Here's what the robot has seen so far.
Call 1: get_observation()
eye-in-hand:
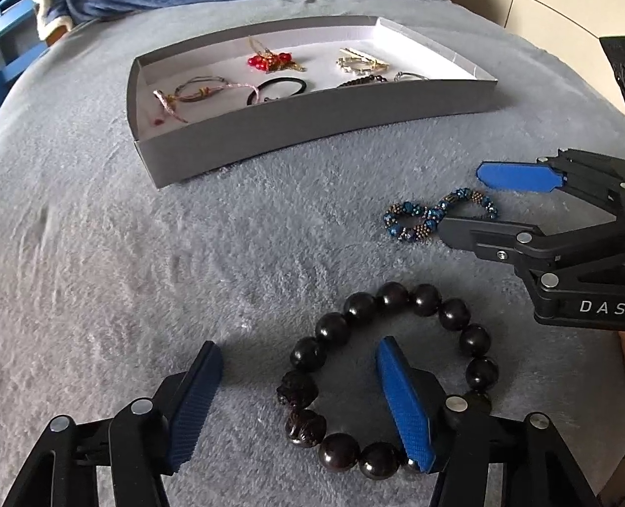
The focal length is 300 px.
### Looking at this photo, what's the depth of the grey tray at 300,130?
Approximately 0.174 m.

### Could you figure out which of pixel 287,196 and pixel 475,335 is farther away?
Pixel 287,196.

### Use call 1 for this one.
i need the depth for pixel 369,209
Approximately 0.157 m.

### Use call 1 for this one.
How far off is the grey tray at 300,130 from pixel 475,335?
Approximately 0.146 m.

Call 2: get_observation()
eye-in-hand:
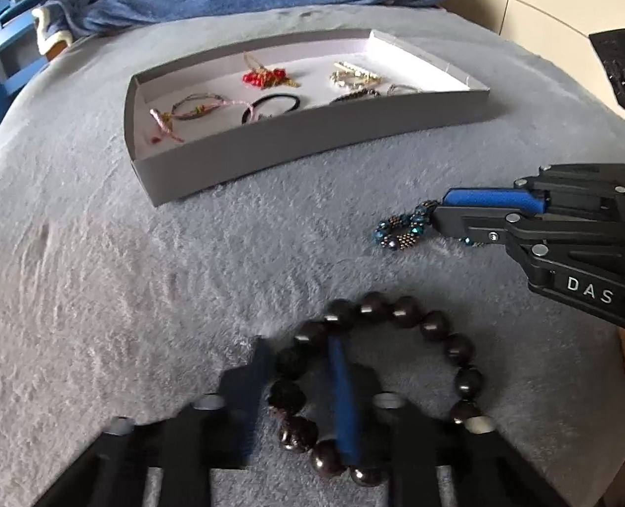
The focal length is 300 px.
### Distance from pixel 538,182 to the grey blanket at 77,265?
Approximately 0.267 m.

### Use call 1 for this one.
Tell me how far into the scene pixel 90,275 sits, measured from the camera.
Approximately 0.128 m.

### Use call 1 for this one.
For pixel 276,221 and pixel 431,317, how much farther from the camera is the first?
Approximately 0.025 m.

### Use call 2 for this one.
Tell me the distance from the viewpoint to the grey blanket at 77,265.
Approximately 0.141 m.

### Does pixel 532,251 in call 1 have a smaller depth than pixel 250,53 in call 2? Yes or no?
Yes.

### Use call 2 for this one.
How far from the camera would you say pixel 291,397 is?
Approximately 0.102 m.

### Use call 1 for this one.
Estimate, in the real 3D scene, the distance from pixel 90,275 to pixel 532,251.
Approximately 0.205 m.

